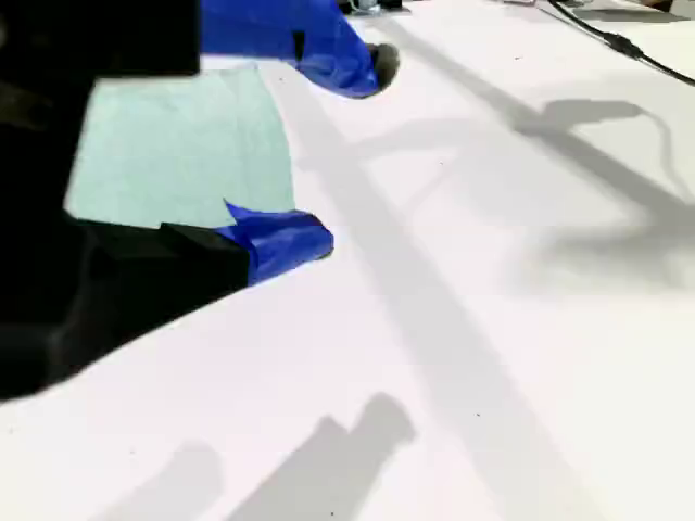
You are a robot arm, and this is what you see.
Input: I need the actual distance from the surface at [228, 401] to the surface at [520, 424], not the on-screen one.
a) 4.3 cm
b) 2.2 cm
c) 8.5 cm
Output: c) 8.5 cm
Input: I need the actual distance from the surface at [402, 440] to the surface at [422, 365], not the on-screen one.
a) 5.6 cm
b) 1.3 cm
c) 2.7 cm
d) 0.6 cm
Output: c) 2.7 cm
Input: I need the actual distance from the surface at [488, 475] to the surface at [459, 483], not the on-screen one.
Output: 0.8 cm.
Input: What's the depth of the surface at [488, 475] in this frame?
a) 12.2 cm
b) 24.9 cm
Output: a) 12.2 cm
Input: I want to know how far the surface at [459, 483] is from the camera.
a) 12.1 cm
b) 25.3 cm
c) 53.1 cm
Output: a) 12.1 cm
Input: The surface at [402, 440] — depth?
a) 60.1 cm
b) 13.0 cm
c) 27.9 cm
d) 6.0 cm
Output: b) 13.0 cm
